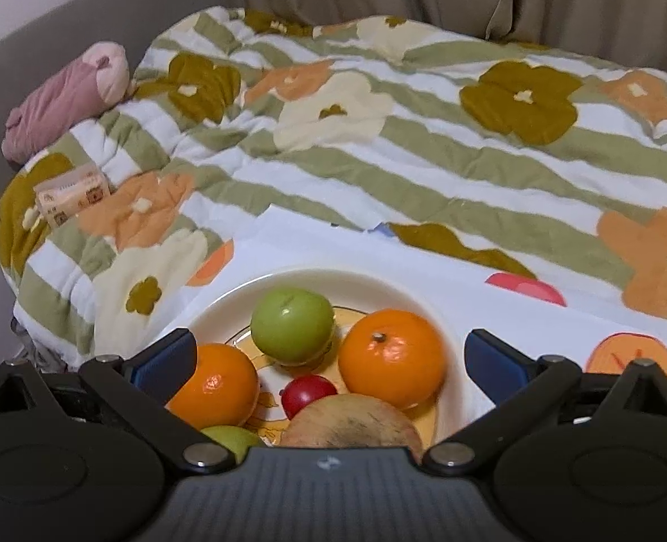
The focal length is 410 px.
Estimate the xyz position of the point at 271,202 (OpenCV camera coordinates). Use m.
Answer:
(-0.107, -0.117, 0.712)

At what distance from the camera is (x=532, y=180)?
2.054 feet

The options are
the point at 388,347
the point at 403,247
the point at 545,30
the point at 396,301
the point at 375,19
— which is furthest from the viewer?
the point at 375,19

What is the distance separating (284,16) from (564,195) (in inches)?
48.68

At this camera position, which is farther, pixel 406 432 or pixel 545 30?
pixel 545 30

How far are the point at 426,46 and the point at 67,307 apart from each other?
3.392ft

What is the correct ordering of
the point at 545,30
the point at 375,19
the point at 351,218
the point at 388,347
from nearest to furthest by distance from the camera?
the point at 388,347, the point at 351,218, the point at 545,30, the point at 375,19

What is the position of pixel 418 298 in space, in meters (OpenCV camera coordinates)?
(0.055, 0.018, 0.266)

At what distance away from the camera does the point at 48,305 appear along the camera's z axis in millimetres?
643

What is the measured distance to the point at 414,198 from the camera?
0.67 meters

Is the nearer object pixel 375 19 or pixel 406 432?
pixel 406 432

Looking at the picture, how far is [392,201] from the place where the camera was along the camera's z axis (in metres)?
0.67

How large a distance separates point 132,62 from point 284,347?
1.20 metres

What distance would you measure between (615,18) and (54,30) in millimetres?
1583

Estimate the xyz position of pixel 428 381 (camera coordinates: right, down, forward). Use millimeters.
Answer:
(53, 62, 223)

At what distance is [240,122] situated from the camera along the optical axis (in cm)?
88.0

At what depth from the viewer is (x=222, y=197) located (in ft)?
2.50

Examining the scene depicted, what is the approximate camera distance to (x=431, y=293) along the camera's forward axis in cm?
31.0

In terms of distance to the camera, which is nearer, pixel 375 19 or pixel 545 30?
pixel 545 30

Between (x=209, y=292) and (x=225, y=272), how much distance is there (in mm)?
24

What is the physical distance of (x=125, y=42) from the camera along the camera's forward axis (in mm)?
1021

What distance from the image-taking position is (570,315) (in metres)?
0.28

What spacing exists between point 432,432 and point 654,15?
122.3 cm
